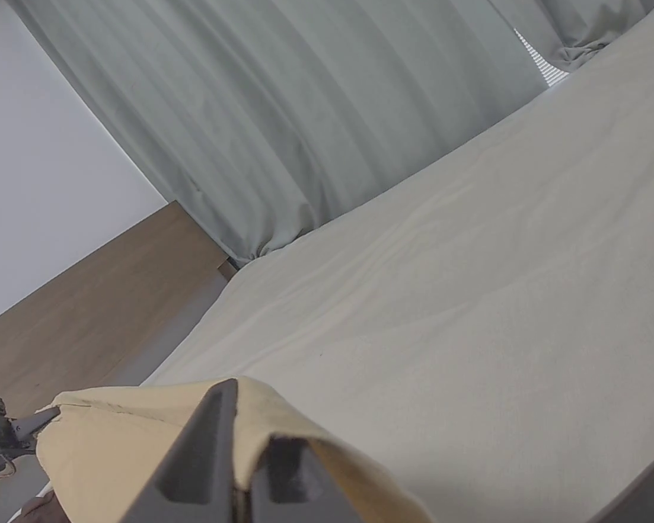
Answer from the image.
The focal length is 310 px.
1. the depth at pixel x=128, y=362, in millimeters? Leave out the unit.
913
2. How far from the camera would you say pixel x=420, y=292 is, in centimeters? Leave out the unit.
49.4
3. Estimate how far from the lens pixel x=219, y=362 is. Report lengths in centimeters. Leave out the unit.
70.7
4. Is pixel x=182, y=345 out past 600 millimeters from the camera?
yep
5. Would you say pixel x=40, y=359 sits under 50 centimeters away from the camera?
nope
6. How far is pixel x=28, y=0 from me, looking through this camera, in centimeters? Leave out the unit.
78.3
